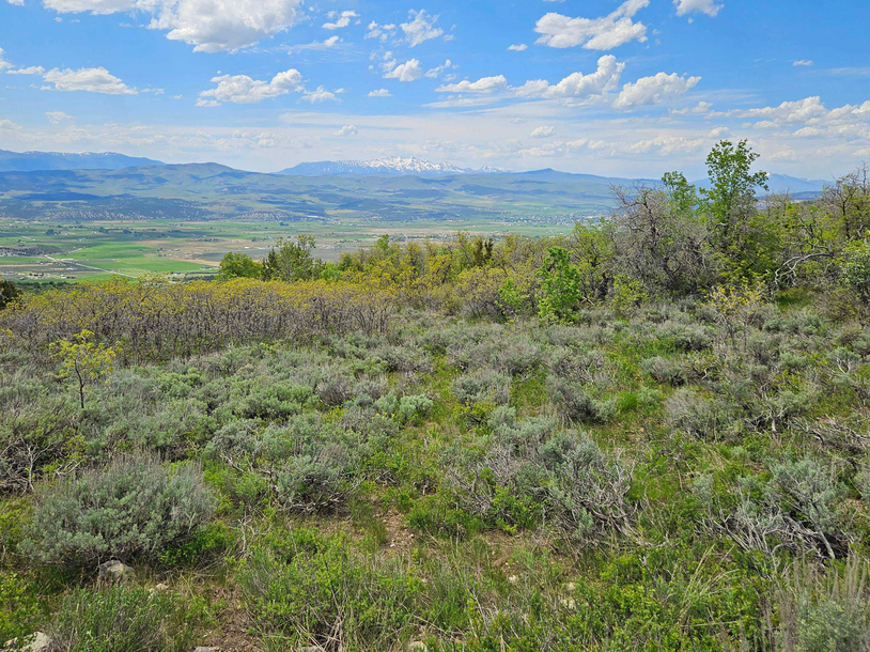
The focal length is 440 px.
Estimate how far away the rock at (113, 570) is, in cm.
396.3
